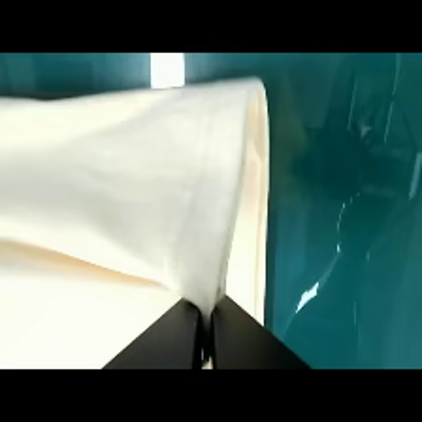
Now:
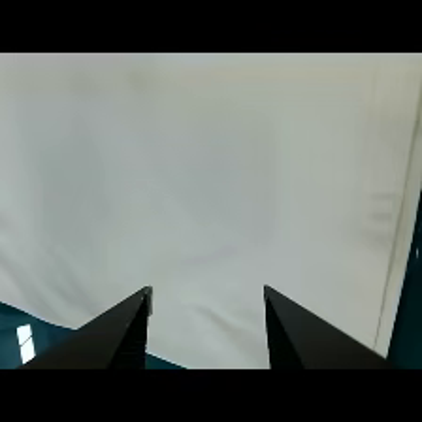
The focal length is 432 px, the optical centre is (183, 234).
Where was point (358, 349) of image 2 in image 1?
on the gripper
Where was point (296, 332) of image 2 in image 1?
on the gripper
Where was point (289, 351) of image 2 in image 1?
on the gripper
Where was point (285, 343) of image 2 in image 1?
on the gripper
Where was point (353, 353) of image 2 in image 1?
on the gripper
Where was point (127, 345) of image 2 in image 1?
on the gripper
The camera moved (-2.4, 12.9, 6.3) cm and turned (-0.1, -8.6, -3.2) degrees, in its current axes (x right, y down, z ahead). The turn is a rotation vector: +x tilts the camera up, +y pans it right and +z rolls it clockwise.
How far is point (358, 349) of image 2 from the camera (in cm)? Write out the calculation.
Same point in image 1: it moves with the camera, so can't triangulate
Estimated depth ~ 11.7 cm
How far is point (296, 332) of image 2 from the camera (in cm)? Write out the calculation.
Same point in image 1: it moves with the camera, so can't triangulate
Estimated depth ~ 13.5 cm
